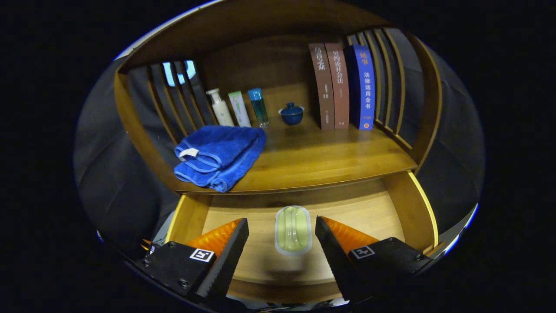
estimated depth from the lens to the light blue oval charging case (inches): can't see any light blue oval charging case
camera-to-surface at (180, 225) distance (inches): 8.5
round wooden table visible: no
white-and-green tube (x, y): (239, 108)
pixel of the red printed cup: not in this picture
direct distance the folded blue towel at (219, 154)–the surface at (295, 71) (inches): 14.4
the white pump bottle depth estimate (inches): 14.2
